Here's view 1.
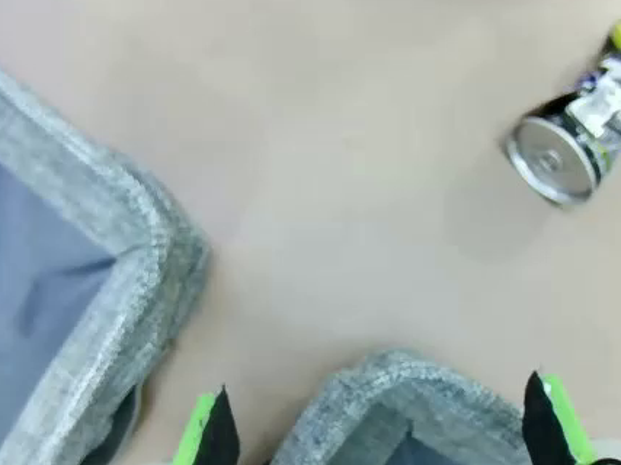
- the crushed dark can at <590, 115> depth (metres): 0.221
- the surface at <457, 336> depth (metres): 0.247
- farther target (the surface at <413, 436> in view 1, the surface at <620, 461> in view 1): surface at <413, 436> in view 1
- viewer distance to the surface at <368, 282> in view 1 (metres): 0.250
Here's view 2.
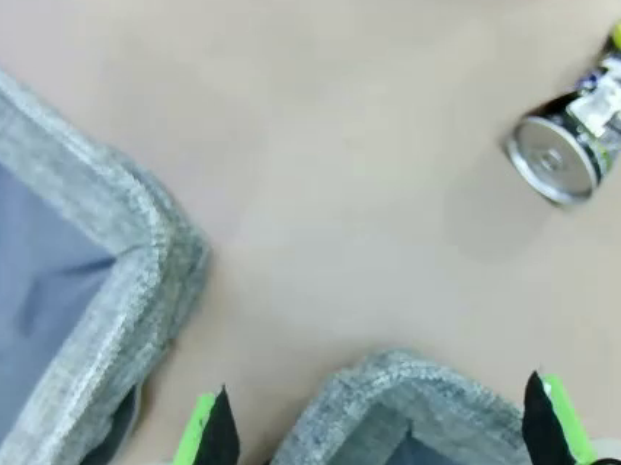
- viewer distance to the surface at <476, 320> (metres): 0.249
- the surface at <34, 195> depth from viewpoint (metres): 0.245
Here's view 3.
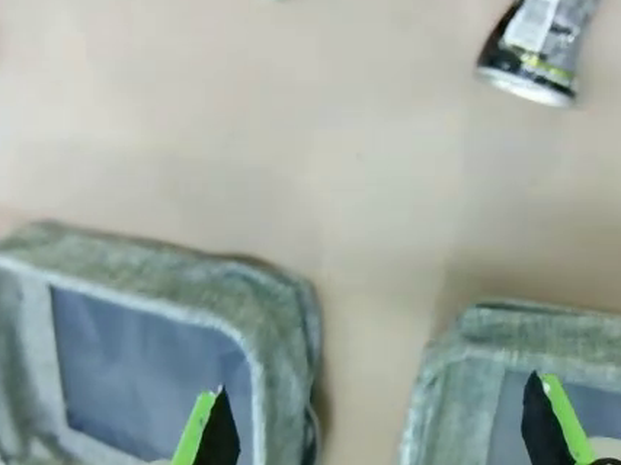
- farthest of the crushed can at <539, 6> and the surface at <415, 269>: surface at <415, 269>
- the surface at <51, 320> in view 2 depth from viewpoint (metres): 0.234
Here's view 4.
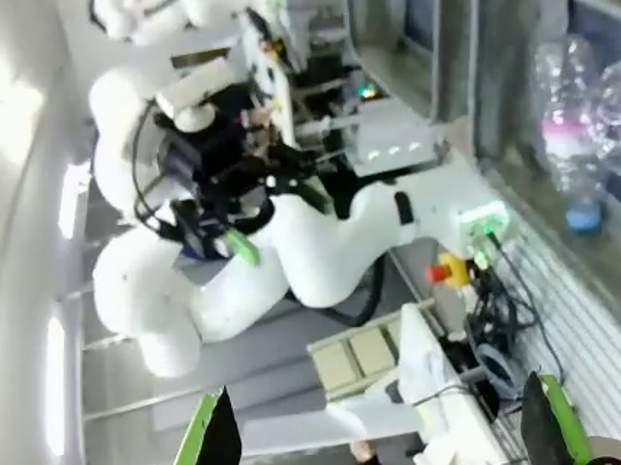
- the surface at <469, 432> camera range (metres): 1.038
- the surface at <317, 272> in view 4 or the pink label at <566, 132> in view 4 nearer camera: pink label at <566, 132> in view 4
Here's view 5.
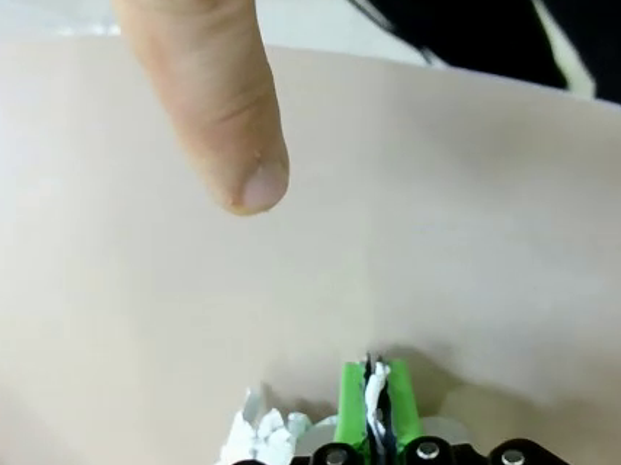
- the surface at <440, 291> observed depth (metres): 0.152
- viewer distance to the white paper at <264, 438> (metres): 0.177
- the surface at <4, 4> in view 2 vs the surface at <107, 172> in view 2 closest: surface at <107, 172> in view 2
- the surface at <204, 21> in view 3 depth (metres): 0.325
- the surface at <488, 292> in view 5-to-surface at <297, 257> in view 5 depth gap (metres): 0.034
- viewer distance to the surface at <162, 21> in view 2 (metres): 0.270
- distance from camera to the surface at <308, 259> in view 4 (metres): 0.775
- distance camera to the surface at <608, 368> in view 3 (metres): 0.194
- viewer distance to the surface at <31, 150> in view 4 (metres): 3.978
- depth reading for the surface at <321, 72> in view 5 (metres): 0.178
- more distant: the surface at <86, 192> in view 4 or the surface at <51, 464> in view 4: surface at <86, 192> in view 4
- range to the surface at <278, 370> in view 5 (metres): 0.182
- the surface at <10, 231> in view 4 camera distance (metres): 3.199
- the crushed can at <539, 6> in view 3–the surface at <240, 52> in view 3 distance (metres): 0.182
